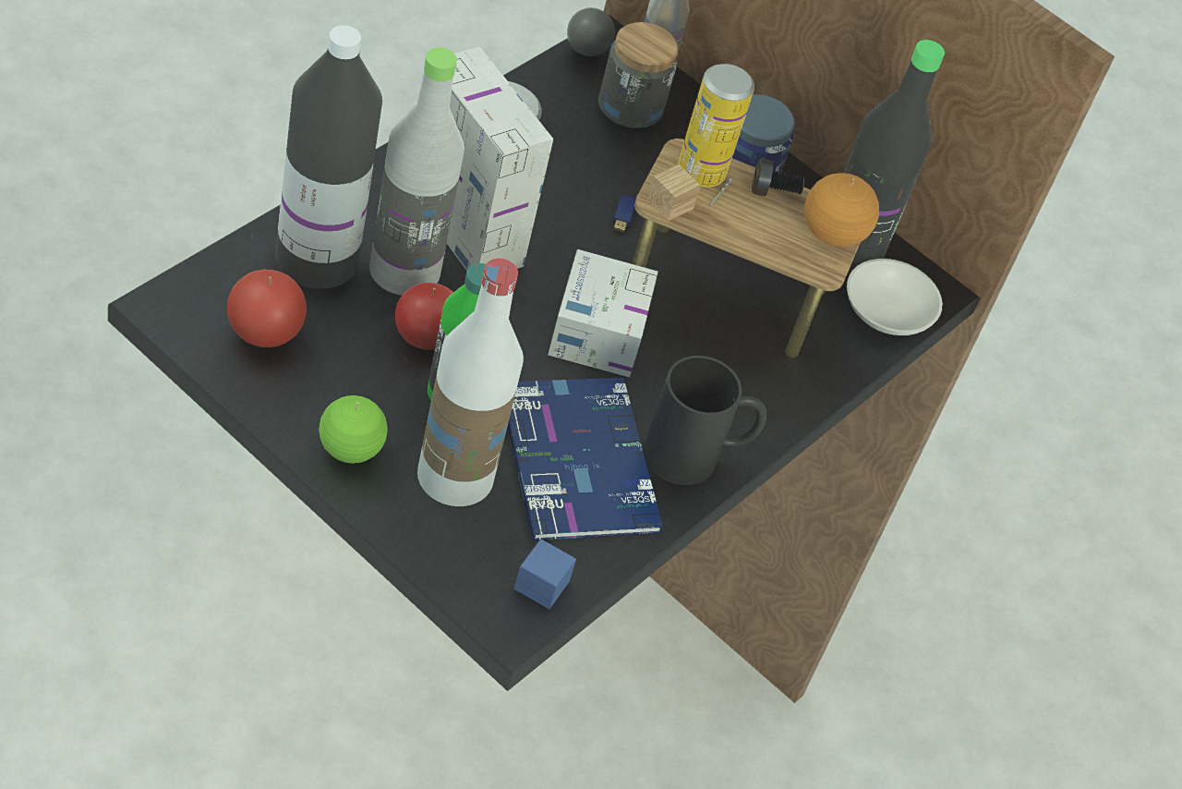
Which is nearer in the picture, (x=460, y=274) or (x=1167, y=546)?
(x=460, y=274)

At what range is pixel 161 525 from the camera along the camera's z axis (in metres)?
3.09

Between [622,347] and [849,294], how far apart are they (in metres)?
0.29

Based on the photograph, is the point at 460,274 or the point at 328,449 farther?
the point at 460,274

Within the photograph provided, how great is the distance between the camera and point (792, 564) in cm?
293.1

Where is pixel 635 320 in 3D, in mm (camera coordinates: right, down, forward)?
(46, -77, 2230)

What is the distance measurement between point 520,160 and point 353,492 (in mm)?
377

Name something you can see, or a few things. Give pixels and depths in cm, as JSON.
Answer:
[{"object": "box", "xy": [494, 164], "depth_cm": 218.5}, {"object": "bottle", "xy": [895, 148], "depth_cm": 227.7}]

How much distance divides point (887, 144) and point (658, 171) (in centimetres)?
24.2

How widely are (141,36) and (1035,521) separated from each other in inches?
67.22

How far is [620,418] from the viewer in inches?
87.11

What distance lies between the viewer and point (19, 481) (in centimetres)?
309.0

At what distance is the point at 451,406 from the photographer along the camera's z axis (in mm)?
2011

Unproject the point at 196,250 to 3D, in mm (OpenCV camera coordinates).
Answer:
(-625, -227, 3428)

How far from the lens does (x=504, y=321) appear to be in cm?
195.0

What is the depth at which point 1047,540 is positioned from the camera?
11.060 feet

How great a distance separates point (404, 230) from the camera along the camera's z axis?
7.235 ft

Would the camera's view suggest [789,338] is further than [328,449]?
Yes
